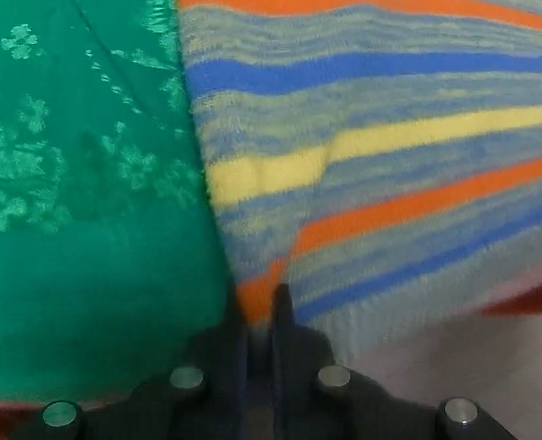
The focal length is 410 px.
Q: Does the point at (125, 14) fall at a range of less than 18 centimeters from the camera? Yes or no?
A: Yes.
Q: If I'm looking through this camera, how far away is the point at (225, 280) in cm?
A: 12.6 centimeters.
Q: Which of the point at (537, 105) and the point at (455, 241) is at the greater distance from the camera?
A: The point at (537, 105).
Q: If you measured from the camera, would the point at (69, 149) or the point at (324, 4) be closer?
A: The point at (69, 149).
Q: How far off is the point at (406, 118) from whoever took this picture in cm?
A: 14.6 centimeters.
